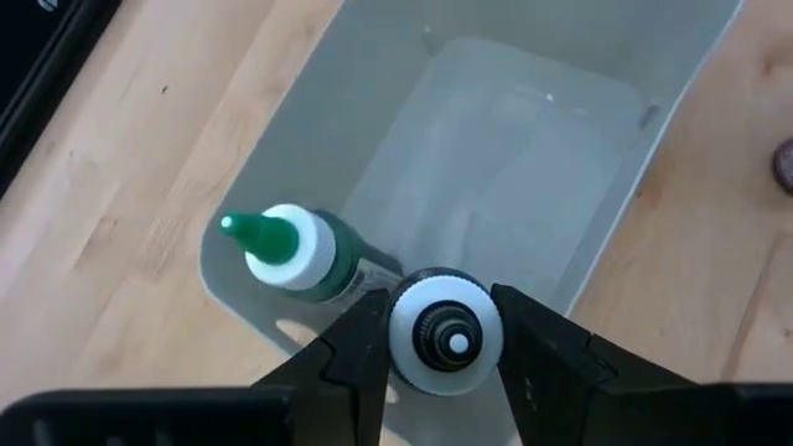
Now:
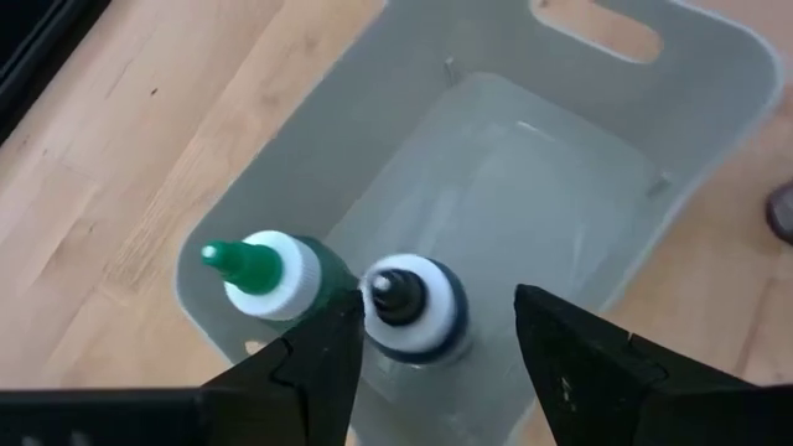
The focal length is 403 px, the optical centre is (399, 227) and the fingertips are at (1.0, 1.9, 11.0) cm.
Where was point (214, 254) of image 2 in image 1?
[232, 223]
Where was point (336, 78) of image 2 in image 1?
[325, 57]
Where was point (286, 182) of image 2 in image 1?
[291, 160]
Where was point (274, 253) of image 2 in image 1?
[290, 225]
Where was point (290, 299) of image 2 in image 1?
[307, 268]
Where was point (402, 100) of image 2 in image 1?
[391, 74]
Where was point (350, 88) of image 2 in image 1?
[340, 65]
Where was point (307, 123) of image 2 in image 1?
[303, 102]
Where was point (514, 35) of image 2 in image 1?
out of view
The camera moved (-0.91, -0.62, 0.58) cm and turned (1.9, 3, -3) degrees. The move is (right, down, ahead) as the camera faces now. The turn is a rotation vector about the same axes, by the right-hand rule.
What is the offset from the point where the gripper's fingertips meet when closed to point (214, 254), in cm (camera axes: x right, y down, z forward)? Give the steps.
Same point in image 1: (232, 223)
Lens distortion: small
With the camera's turn undone = (232, 223) rotated by (-1.9, -3, 3) degrees = (207, 227)
Shift in y = 227 - 254 = -27 px
Pixels from centre = 227 - 227 = 0 px
Depth = (focal length * move down - pixels from centre * move ahead) / shift = (403 * (-0.62) - 0 * 0.58) / (-27) = (-249.86 - 0) / (-27) = -249.86 / (-27) = 9.3 cm
Right of the camera = (x - centre x) * depth / focal length = (214 - 399) * 9.3 / 403 = -4.3 cm
Down from the camera = (y - centre y) * depth / focal length = (254 - 227) * 9.3 / 403 = 0.6 cm
Offset = (right, down, depth) - fingertips = (-4.3, 0.6, 9.3) - (1.0, 1.9, 11.0) = (-5.3, -1.3, -1.7) cm
Between the fingers? no
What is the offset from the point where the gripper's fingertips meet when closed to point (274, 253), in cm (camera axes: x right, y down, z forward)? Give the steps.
Same point in image 1: (290, 225)
Lens distortion: small
With the camera's turn undone = (290, 225) rotated by (-1.9, -3, 3) degrees = (267, 232)
Shift in y = 232 - 253 = -21 px
Pixels from centre = 232 - 227 = 5 px
Depth = (focal length * move down - pixels from centre * move ahead) / shift = (403 * (-0.62) - 5 * 0.58) / (-21) = (-249.86 - 2.9) / (-21) = -252.76 / (-21) = 12.0 cm
Right of the camera = (x - centre x) * depth / focal length = (274 - 399) * 12.0 / 403 = -3.7 cm
Down from the camera = (y - centre y) * depth / focal length = (253 - 227) * 12.0 / 403 = 0.8 cm
Offset = (right, down, depth) - fingertips = (-3.7, 0.8, 12.0) - (1.0, 1.9, 11.0) = (-4.7, -1.1, 1.0) cm
Between the fingers? maybe
